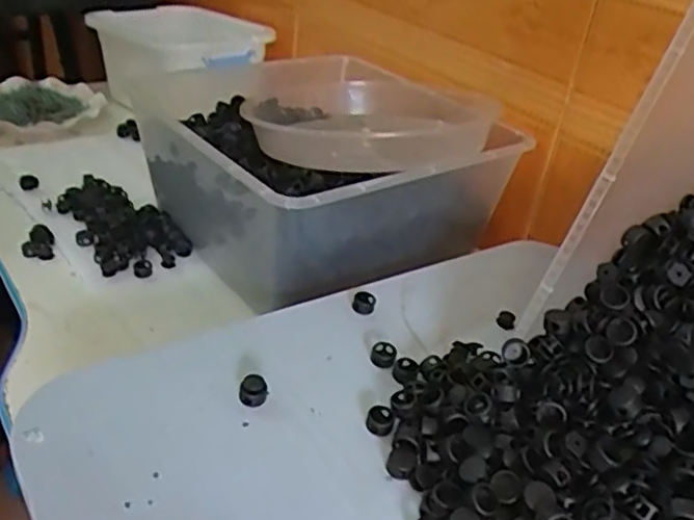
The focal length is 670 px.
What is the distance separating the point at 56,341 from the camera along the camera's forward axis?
1.764ft

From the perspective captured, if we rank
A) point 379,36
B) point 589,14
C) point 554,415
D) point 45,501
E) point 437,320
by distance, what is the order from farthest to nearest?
point 379,36, point 589,14, point 437,320, point 554,415, point 45,501

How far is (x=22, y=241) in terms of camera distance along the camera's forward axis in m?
0.619

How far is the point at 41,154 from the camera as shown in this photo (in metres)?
0.712

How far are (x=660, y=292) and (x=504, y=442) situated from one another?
129mm

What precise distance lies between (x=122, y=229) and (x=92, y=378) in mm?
272

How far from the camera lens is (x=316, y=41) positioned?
1.003 metres

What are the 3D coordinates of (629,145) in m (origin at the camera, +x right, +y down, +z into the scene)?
(0.161, -0.065, 0.383)

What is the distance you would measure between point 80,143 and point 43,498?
1.660ft

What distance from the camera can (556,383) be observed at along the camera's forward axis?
38.9 cm

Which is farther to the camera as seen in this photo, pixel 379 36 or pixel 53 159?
pixel 379 36

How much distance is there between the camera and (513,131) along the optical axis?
0.635m

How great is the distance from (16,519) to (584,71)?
3.444 ft

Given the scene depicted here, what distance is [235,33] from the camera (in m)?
0.858

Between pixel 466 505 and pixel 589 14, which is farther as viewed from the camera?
pixel 589 14

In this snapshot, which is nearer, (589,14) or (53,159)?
(589,14)

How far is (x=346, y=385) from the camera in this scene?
0.443 metres

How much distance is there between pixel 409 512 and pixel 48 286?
1.297 ft

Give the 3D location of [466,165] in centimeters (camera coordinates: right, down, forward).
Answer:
(10.3, -8.1, 57.7)

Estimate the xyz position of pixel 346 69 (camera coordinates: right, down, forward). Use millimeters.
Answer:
(-1, -227, 800)

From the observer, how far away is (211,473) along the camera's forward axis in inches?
14.57

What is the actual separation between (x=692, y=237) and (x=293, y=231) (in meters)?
0.265

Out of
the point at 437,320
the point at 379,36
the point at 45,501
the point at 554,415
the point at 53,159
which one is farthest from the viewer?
the point at 379,36
